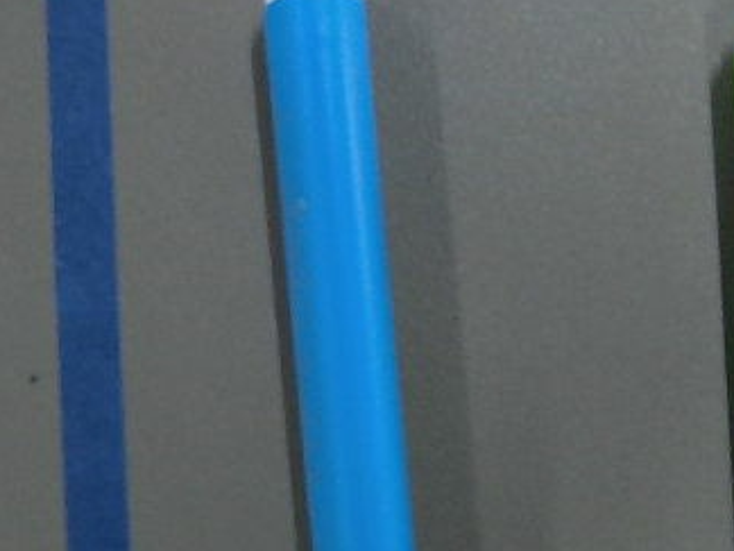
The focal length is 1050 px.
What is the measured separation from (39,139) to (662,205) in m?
0.101

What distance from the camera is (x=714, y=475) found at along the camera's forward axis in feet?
0.556

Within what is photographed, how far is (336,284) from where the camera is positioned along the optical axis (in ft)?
0.507

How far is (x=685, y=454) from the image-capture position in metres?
0.169

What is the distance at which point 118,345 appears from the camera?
165 mm

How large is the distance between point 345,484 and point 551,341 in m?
0.041

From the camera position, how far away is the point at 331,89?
15.6 cm

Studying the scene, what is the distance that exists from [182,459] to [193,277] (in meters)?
0.029

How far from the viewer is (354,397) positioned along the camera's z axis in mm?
154

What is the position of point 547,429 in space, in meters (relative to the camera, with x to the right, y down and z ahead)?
(0.028, 0.024, 0.168)

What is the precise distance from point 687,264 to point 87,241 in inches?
3.78

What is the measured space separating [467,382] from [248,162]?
0.050 m

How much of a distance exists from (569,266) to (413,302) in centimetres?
2.6

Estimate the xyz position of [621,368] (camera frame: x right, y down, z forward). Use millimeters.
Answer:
(40, 15, 169)

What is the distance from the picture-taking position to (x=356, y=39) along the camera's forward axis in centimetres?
15.8

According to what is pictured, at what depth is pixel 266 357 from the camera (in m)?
0.166

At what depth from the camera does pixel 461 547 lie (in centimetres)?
16.6

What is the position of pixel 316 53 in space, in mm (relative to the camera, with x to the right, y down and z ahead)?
(-8, -33, 156)
